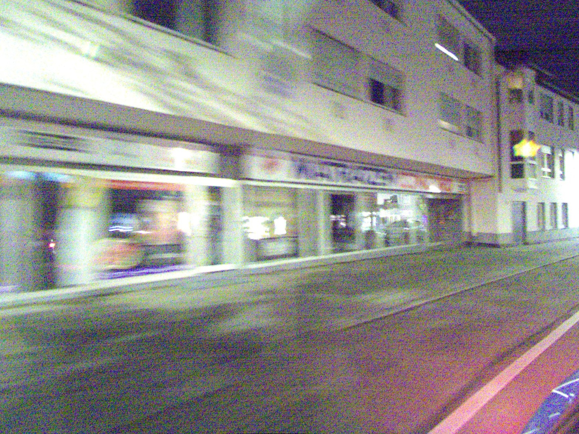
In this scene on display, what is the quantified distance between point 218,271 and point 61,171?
3729 millimetres

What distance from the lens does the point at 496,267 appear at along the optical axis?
404 inches

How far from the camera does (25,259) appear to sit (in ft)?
18.8

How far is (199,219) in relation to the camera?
387 inches

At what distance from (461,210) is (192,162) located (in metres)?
15.0

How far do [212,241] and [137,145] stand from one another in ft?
10.7

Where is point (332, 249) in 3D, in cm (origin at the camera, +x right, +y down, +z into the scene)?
(136, 100, 1158)

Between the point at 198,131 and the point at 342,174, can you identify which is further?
the point at 342,174

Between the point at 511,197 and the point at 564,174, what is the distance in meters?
8.17

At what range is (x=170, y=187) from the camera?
7529 millimetres

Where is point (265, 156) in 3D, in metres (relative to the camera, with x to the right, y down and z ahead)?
(-0.62, -1.50, 9.17)

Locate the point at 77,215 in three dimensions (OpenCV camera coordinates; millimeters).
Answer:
(-3880, -29, 6410)

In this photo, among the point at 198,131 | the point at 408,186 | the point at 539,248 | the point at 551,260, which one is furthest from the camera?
the point at 539,248

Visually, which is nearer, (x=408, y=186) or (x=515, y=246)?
(x=408, y=186)

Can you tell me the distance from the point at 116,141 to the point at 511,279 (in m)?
9.25

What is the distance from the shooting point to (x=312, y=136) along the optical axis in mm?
8470

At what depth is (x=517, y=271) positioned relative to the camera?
974cm

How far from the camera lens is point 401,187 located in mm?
13743

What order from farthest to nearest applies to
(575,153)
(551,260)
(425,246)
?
(575,153), (425,246), (551,260)

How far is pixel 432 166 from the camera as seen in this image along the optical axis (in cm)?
1408

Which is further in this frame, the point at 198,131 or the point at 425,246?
the point at 425,246

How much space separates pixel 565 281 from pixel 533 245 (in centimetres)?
1128

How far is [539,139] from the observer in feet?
66.3
